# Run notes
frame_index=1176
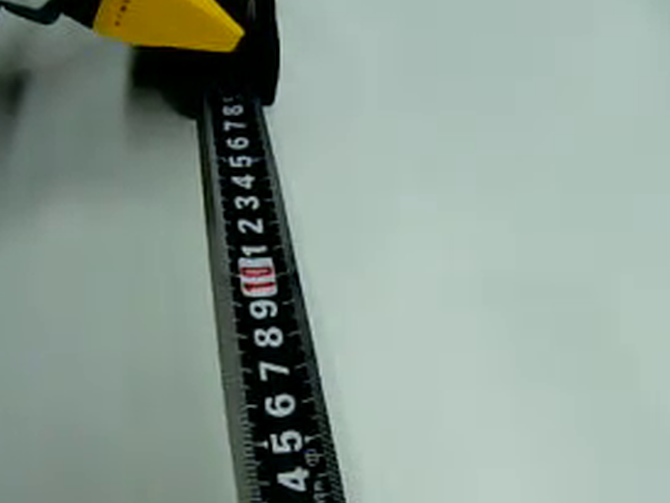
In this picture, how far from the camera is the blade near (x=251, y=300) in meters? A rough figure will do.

The blade near (x=251, y=300) sits about 0.14m away.

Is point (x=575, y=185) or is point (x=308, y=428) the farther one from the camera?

Probably point (x=575, y=185).

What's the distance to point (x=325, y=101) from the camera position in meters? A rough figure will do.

Its depth is about 0.21m.

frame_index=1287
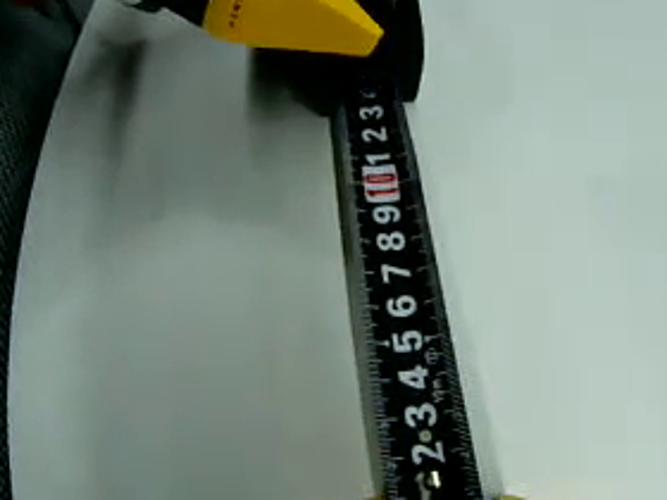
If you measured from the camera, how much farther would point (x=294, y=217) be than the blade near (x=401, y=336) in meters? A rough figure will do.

About 0.04m further away.

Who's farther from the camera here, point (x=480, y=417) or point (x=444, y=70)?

The farther one is point (x=444, y=70).

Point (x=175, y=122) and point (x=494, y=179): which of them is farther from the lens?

The farther one is point (x=175, y=122).

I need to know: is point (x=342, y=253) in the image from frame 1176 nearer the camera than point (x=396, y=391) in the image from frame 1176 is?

no

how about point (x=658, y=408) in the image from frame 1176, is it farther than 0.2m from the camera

no

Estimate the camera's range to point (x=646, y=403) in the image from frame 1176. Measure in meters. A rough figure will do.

Depth: 0.14m.

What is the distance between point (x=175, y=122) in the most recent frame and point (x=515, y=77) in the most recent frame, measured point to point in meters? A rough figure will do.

It's about 0.14m.

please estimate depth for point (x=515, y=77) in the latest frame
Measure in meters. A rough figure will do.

Close to 0.17m.

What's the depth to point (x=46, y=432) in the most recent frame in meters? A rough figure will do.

Point (x=46, y=432) in the most recent frame sits about 0.16m away.

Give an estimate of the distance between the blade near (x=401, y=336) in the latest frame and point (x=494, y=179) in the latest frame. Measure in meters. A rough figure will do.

Close to 0.07m.

